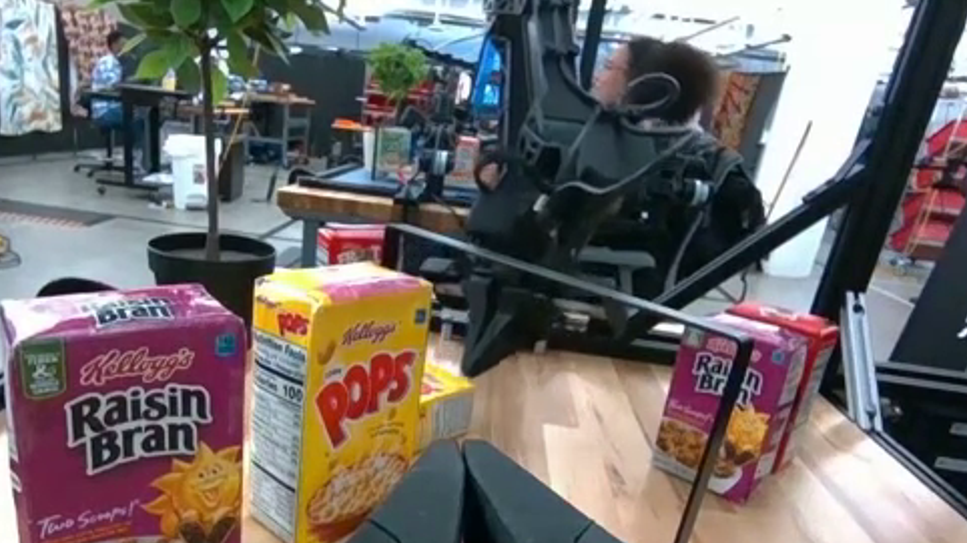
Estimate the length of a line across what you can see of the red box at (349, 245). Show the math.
Physical span ≈ 6.5 cm
Edges: (317, 245), (382, 245)
Span in pixels = 382 − 317 = 65 px
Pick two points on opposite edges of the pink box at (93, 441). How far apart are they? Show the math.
Physical span ≈ 7.7 cm
Edges: (9, 441), (241, 441)
Span in pixels = 241 − 9 = 232 px
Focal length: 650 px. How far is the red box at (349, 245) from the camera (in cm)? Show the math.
Depth = focal length × physical span / span in pixels = 650 × 6.5 / 65 = 65.0 cm
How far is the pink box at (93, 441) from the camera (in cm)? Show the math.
Depth = focal length × physical span / span in pixels = 650 × 7.7 / 232 = 21.6 cm
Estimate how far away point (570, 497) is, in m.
0.472
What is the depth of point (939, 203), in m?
4.389
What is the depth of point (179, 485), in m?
0.242
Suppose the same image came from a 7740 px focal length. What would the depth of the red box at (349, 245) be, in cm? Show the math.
Depth = focal length × physical span / span in pixels = 7740 × 6.5 / 65 = 774.0 cm
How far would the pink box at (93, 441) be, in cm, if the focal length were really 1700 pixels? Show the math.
Depth = focal length × physical span / span in pixels = 1700 × 7.7 / 232 = 56.4 cm
